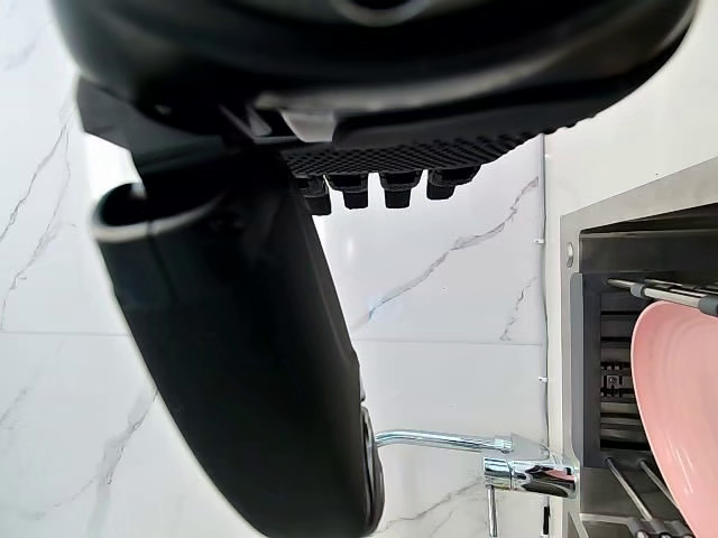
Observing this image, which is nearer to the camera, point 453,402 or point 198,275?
point 198,275

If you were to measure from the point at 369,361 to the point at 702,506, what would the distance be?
429 millimetres

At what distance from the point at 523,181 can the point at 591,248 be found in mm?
219

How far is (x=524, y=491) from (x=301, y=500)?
17.80 inches

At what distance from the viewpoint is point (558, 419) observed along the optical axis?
46.1 cm

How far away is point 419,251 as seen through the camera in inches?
21.95

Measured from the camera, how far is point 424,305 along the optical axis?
55.9 cm

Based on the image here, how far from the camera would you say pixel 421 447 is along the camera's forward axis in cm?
57.2

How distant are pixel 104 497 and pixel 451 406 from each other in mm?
744

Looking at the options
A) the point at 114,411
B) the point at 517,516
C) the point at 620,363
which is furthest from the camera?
the point at 114,411

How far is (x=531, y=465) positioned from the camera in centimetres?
43.2

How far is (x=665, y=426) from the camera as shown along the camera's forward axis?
264 millimetres

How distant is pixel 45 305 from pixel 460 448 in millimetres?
871

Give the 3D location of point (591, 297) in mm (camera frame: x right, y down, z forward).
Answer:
(228, 23, 341)

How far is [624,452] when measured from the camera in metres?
0.338

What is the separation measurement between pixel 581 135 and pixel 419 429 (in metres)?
0.485

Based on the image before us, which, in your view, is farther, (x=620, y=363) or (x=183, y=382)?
(x=620, y=363)

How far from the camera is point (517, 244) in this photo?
0.517 m

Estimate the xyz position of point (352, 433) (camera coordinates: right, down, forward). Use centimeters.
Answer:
(-0.3, 3.3, 7.1)

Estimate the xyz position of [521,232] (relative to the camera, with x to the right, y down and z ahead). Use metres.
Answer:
(0.237, -0.064, 0.515)

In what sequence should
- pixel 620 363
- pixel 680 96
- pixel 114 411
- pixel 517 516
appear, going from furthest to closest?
pixel 114 411 > pixel 517 516 > pixel 620 363 > pixel 680 96

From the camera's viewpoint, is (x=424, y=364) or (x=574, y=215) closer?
(x=574, y=215)

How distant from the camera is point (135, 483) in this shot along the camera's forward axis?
674 mm
